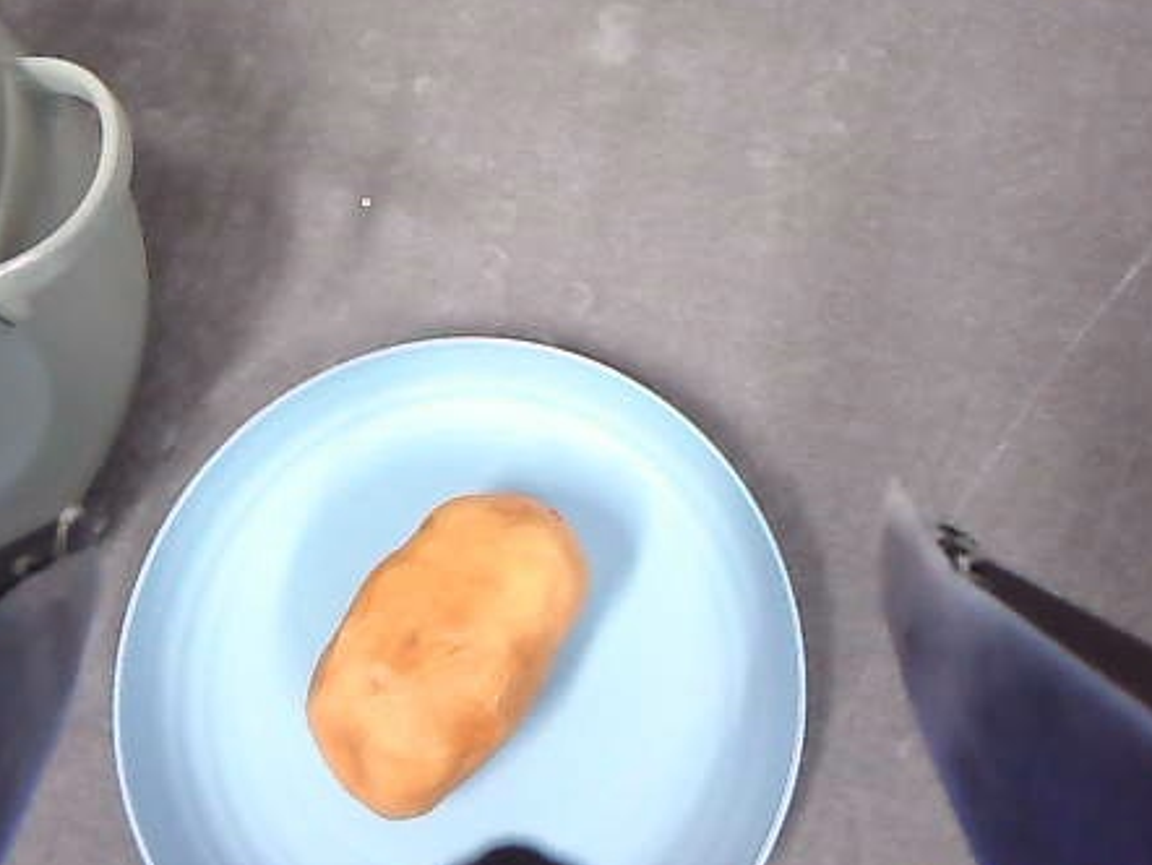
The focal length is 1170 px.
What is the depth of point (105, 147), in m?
0.31
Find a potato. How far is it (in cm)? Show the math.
Position in the image: (436, 660)
Opposite edges: (359, 798), (531, 497)
Apparent span = √((531 − 359)² + (798 − 497)²) = 347 px
Real span ≈ 9.2 cm
Depth = focal length × real span / apparent span = 1170 × 9.2 / 347 = 31.0 cm
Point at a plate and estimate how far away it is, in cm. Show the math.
Position in the image: (650, 764)
Opposite edges: (121, 642), (801, 642)
Apparent span = 801 − 121 = 680 px
Real span ≈ 19.9 cm
Depth = focal length × real span / apparent span = 1170 × 19.9 / 680 = 34.2 cm
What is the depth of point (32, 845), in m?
0.36
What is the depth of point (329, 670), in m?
0.32
